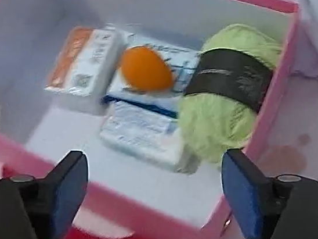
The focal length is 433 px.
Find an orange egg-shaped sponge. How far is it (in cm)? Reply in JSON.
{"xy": [146, 70], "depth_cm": 40.0}
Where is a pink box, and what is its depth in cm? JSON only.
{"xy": [114, 198], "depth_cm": 27.7}
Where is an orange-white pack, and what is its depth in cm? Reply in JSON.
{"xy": [82, 67], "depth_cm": 43.5}
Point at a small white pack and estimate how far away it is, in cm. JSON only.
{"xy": [140, 128], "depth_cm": 39.7}
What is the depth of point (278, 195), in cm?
10.0
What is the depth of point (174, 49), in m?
0.45
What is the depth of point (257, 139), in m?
0.31
